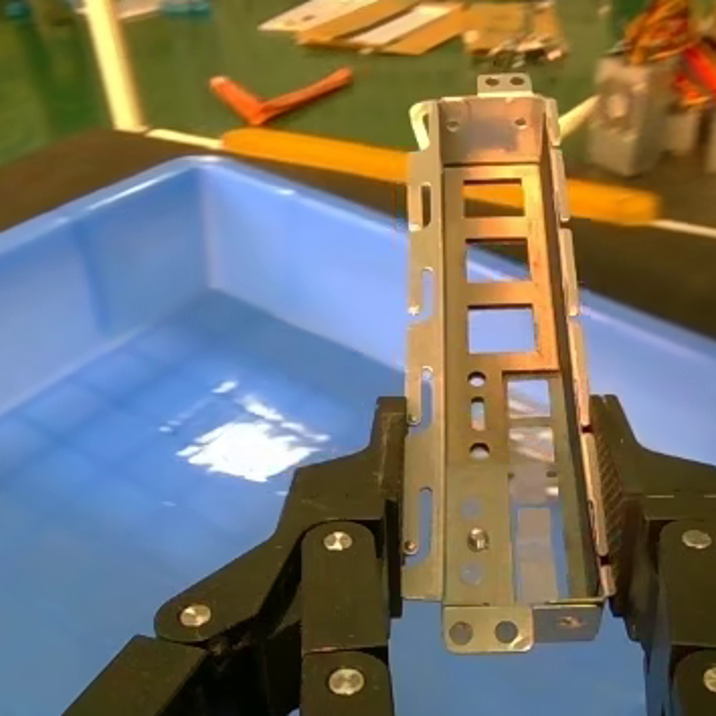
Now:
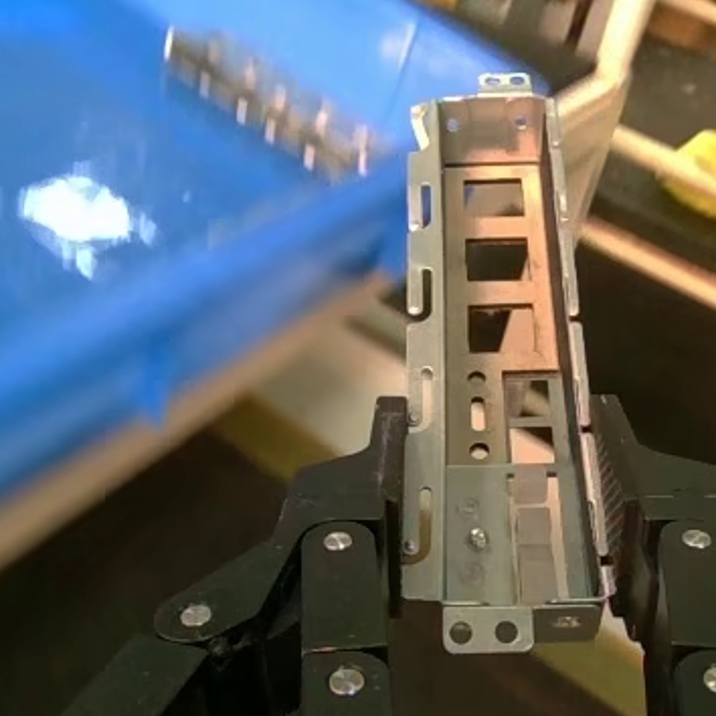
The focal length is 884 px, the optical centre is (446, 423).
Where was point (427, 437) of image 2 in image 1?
moved
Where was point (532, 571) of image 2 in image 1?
moved
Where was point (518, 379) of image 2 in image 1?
moved
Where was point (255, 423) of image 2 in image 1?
out of view
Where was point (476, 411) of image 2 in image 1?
moved
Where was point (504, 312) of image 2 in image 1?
moved
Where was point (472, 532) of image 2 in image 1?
moved
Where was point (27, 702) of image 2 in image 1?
out of view
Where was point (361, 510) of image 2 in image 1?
on the gripper
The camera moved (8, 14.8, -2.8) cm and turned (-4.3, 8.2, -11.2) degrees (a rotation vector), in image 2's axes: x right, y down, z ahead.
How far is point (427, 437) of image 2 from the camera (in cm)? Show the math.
Match in image 1: it moved, so can't triangulate
Estimated depth ≈ 16.5 cm
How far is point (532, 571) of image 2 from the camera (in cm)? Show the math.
Match in image 1: it moved, so can't triangulate
Estimated depth ≈ 15.2 cm
